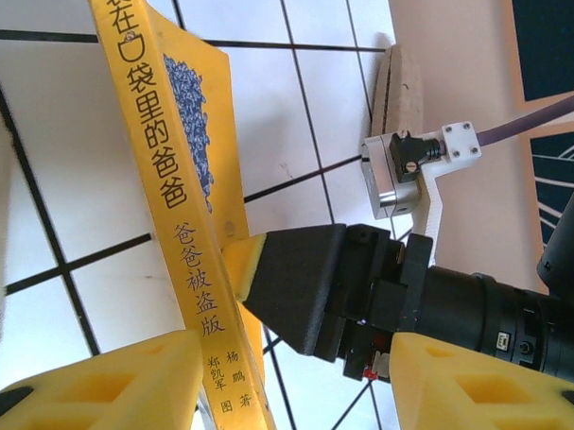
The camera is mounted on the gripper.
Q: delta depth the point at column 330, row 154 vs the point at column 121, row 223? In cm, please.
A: 13.3cm
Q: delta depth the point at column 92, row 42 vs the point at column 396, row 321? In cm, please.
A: 3.0cm
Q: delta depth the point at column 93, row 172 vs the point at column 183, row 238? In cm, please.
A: 7.7cm
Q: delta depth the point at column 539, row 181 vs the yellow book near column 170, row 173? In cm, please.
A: 32.5cm
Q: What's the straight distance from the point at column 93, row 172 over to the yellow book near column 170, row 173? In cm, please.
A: 10.0cm
